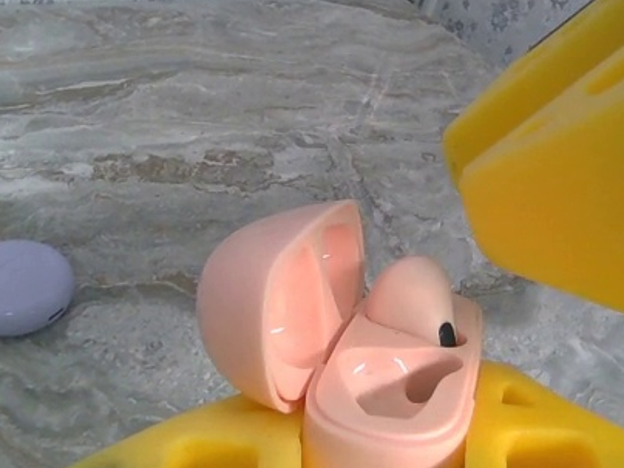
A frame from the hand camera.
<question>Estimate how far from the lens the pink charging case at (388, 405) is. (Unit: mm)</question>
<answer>80 mm.</answer>
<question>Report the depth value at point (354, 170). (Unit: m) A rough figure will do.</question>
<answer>0.46 m.</answer>
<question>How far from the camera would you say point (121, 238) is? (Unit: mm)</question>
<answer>351 mm.</answer>
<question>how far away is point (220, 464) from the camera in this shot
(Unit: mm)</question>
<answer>73 mm.</answer>
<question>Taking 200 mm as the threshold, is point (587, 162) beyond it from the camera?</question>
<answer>No.</answer>
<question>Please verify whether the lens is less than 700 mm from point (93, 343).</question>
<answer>Yes.</answer>
